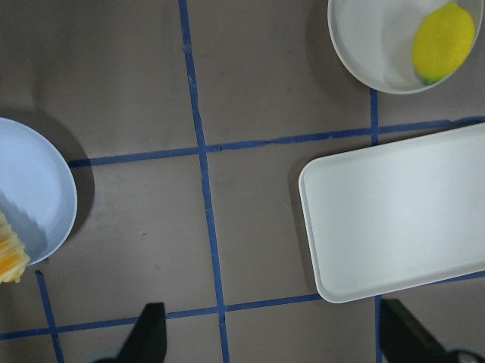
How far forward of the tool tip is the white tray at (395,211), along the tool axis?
Estimated 0.347 m.
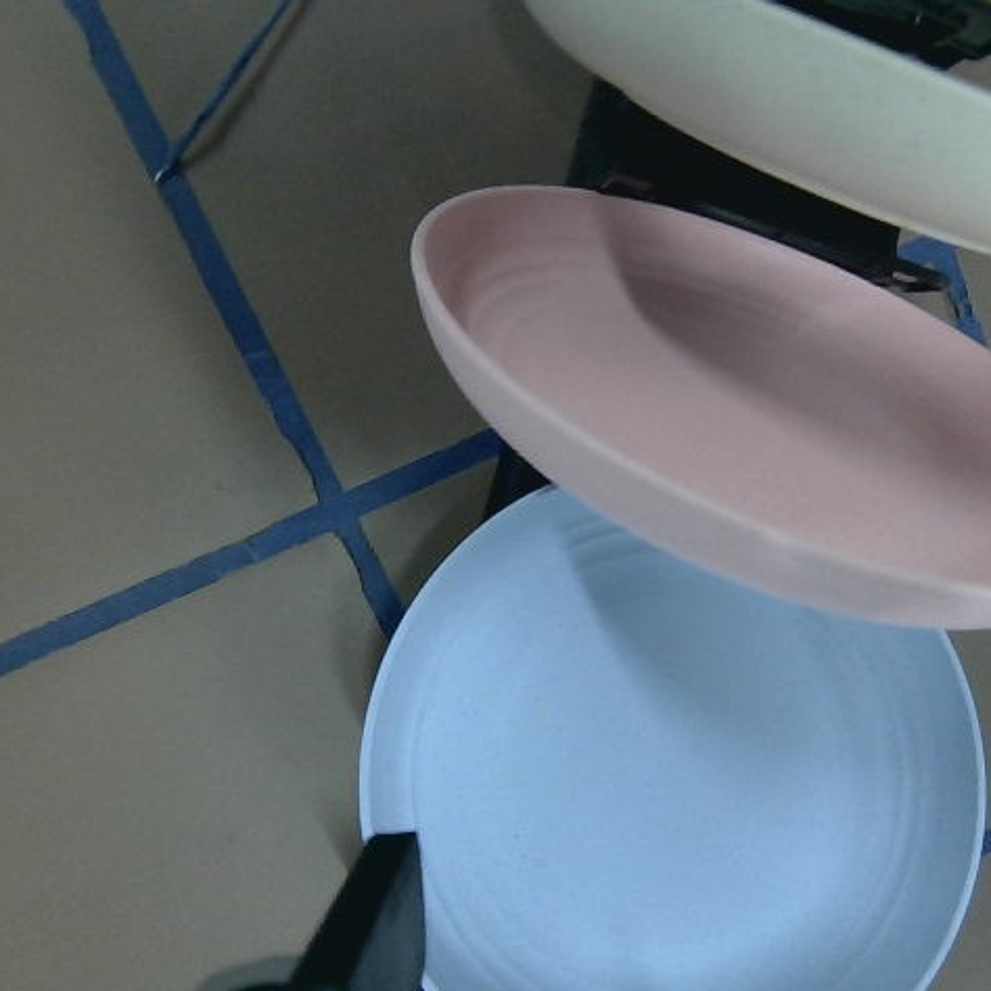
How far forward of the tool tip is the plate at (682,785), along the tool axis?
Estimated 0.178 m.
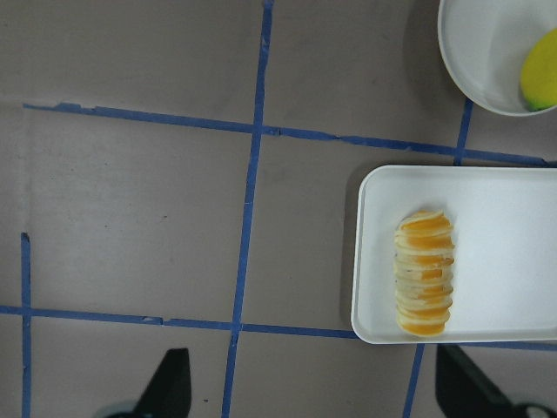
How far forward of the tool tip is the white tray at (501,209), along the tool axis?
Estimated 0.334 m.
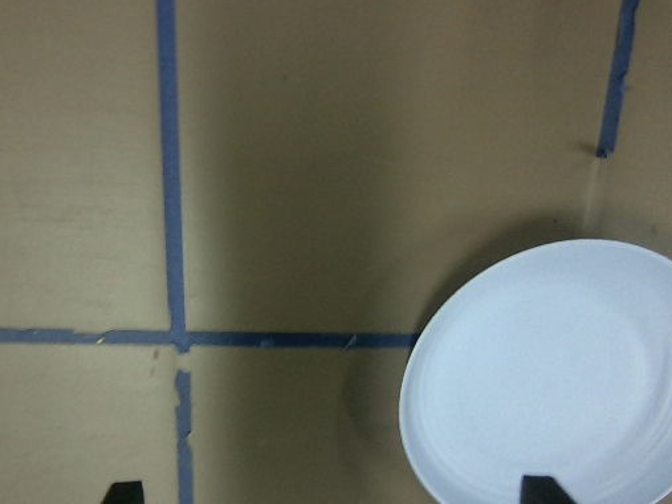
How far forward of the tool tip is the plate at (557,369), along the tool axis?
Estimated 0.248 m.
